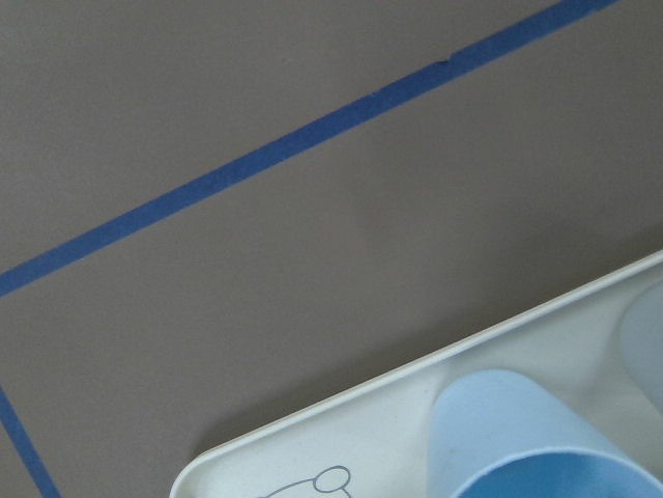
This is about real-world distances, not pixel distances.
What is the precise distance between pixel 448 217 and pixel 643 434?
134mm

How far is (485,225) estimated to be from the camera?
0.693 ft

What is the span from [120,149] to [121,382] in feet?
0.368

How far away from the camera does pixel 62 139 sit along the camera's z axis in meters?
0.222

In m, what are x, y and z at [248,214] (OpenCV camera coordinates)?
(-0.038, -0.017, 0.219)

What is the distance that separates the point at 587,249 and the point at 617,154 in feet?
0.137

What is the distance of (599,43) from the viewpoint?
19.7 centimetres

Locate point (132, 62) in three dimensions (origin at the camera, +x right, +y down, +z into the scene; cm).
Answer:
(-8.9, -8.4, 21.4)

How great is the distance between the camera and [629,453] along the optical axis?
0.220 m

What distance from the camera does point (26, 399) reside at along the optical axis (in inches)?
9.56

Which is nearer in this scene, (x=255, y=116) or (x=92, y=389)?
(x=255, y=116)

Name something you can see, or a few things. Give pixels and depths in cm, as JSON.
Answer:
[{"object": "cup", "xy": [528, 440], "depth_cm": 14.5}]

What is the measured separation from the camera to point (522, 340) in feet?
0.709

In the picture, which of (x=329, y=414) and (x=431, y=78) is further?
(x=329, y=414)

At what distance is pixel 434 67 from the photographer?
0.204 meters

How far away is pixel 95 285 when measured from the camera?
23.1 cm

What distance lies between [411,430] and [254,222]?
12.2 centimetres
